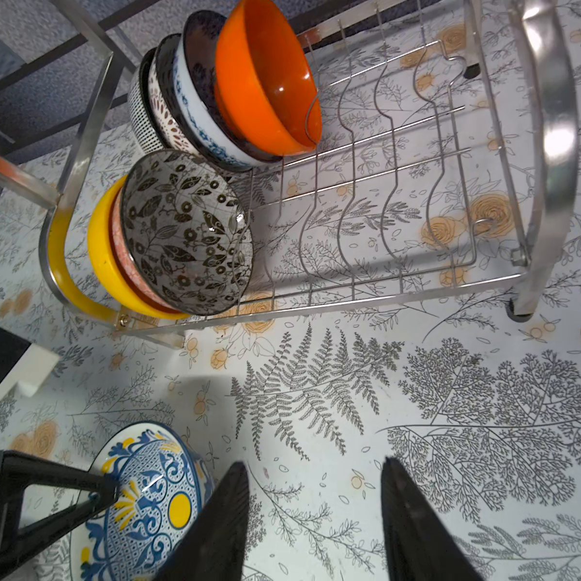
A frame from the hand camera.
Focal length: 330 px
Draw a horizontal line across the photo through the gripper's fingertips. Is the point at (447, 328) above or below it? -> above
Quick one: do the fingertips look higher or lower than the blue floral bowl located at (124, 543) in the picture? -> higher
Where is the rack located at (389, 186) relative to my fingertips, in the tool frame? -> right: 2.8 in, up: 1.4 in, forward: 10.0 in
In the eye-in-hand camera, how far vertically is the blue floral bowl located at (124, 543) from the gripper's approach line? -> down: 7.2 in
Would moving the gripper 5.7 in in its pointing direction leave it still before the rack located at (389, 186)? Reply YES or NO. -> YES
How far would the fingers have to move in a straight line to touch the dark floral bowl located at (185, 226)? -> 9.7 in
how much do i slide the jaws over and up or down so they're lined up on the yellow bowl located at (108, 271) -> left: 5.5 in, up: 0.1 in
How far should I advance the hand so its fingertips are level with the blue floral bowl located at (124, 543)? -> 3.1 in
